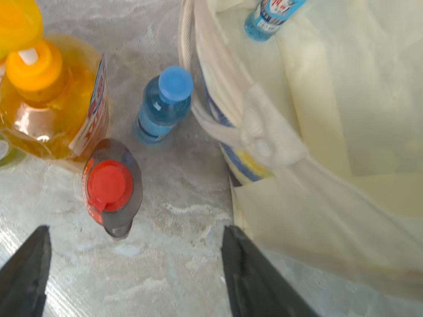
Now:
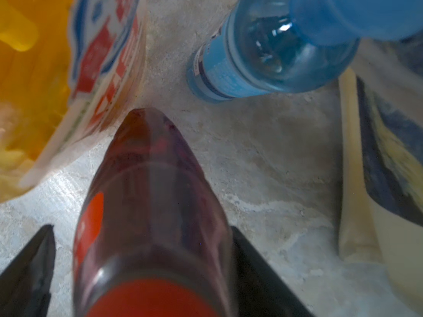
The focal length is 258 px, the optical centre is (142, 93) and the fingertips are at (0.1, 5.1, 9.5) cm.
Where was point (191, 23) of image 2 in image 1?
[135, 98]
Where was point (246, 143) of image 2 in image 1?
[173, 169]
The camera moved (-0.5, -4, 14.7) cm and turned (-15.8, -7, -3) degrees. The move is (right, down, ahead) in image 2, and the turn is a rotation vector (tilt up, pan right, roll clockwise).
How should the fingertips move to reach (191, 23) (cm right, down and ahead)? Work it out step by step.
Same point in image 1: (135, 98)
Lens distortion: small
Corrected for the turn = (135, 98) rotated by (15.8, 7, 3) degrees = (169, 26)
Disparity in x = 169 - 191 = -22 px
Pixels from centre = 169 - 142 = 27 px
Depth = (focal length * move right - pixels from centre * move ahead) / disparity = (258 * (-0.5) - 27 * 14.7) / (-22) = (-129 - 396.9) / (-22) = -525.9 / (-22) = 23.9 cm
Right of the camera ~ 4.5 cm
Down from the camera ~ -6.0 cm
From the fingertips = (right, down, depth) - fingertips = (4.5, -6.0, 23.9) - (0.1, 5.1, 9.5) = (4.4, -11.1, 14.4) cm
Would closing now pinch that exact spot? no
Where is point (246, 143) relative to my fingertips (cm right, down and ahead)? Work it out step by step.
Same point in image 1: (173, 169)
Lens distortion: small
Corrected for the turn = (173, 169) rotated by (15.8, 7, 3) degrees = (202, 99)
Disparity in x = 202 - 246 = -44 px
Pixels from centre = 202 - 142 = 60 px
Depth = (focal length * move right - pixels from centre * move ahead) / disparity = (258 * (-0.5) - 60 * 14.7) / (-44) = (-129 - 882) / (-44) = -1011 / (-44) = 23.0 cm
Right of the camera ~ 9.2 cm
Down from the camera ~ 4.2 cm
From the fingertips = (right, down, depth) - fingertips = (9.2, 4.2, 23.0) - (0.1, 5.1, 9.5) = (9.1, -0.9, 13.5) cm
Would closing now pinch that exact spot? no
